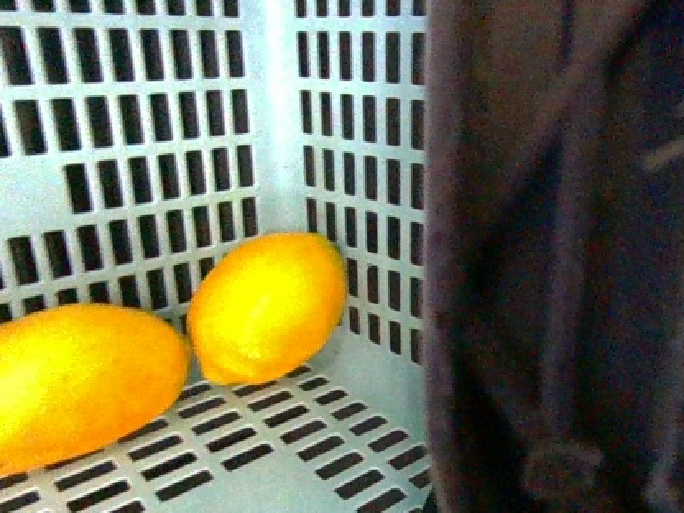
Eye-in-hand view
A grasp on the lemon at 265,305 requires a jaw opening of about 72 millimetres.
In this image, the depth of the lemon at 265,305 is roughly 290 millimetres.
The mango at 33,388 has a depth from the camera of 240 millimetres.
